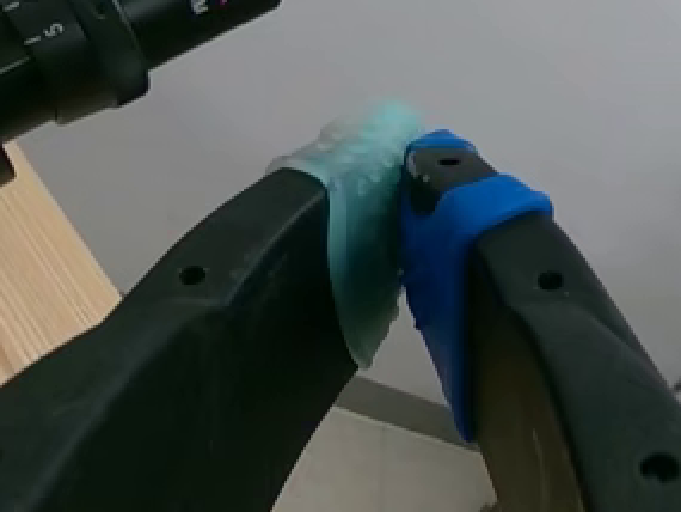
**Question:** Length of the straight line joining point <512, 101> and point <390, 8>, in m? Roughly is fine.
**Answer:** 0.20 metres.

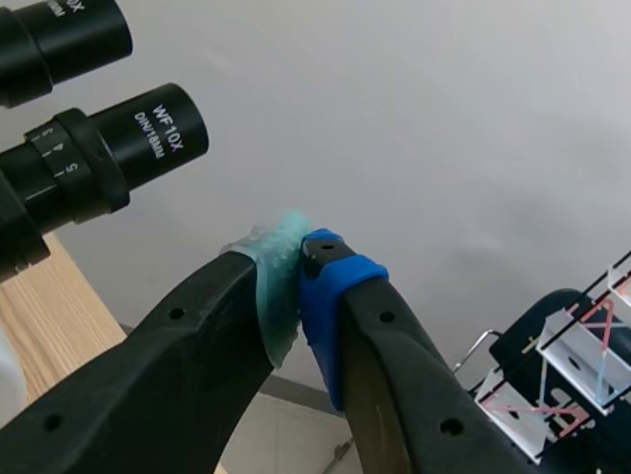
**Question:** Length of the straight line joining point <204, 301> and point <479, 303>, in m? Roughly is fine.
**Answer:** 1.38 metres.

